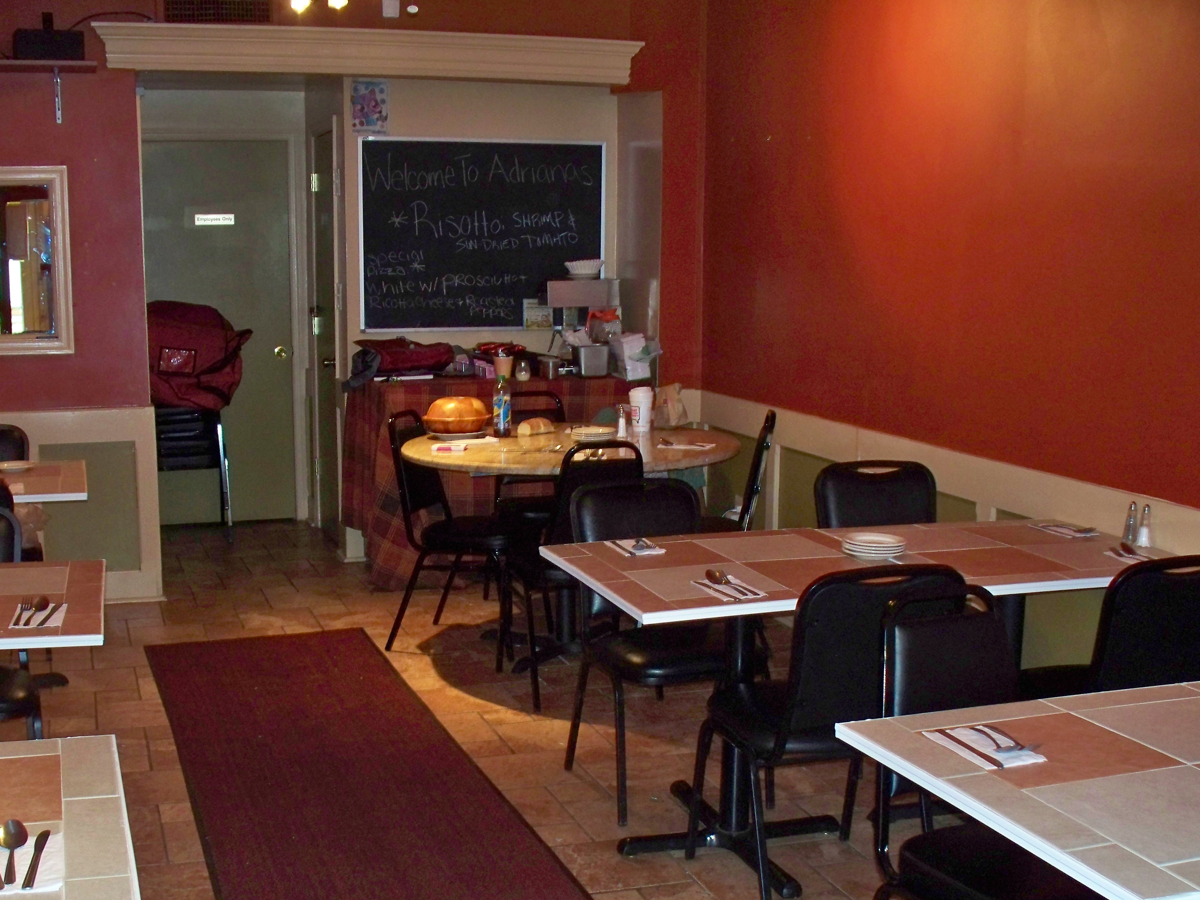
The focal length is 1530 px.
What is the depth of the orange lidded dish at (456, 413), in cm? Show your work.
Edge pixels: (423, 417), (490, 417)
True size ≈ 29.1 cm
Apparent size = 490 - 423 = 67 px
Distance from the camera = focal length × true size / apparent size = 1530 × 29.1 / 67 = 664.5 cm
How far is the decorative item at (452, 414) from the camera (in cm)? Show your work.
Edge pixels: (422, 417), (490, 417)
True size ≈ 29.0 cm
Apparent size = 490 - 422 = 68 px
Distance from the camera = focal length × true size / apparent size = 1530 × 29.0 / 68 = 652.5 cm
